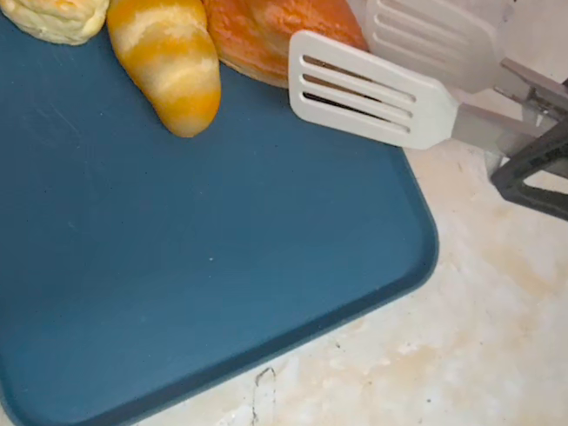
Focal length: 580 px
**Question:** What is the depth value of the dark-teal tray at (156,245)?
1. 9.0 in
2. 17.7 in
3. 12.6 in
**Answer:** 3.

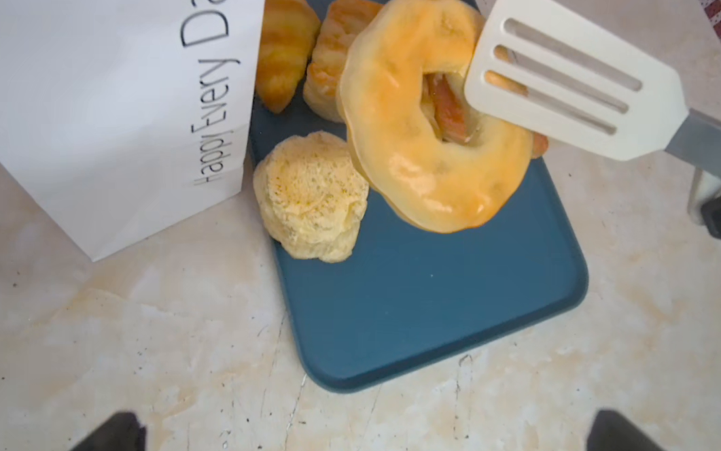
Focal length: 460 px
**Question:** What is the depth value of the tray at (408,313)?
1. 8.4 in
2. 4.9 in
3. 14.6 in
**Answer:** 3.

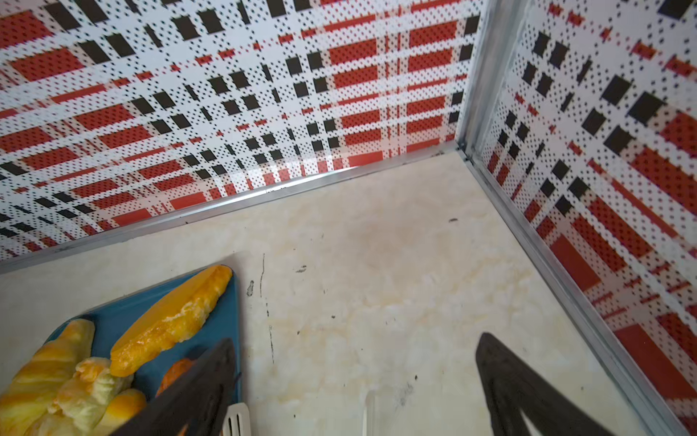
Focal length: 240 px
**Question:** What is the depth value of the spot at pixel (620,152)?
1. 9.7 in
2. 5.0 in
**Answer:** 1.

